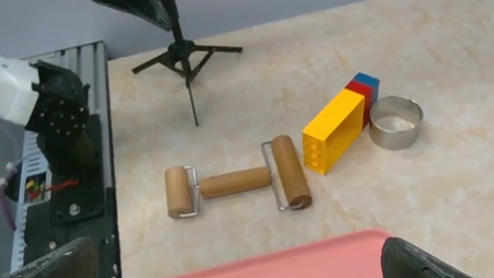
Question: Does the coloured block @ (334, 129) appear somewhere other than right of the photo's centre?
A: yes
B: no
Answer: B

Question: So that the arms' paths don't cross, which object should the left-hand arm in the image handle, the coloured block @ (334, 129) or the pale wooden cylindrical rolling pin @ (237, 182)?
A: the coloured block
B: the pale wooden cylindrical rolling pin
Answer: B

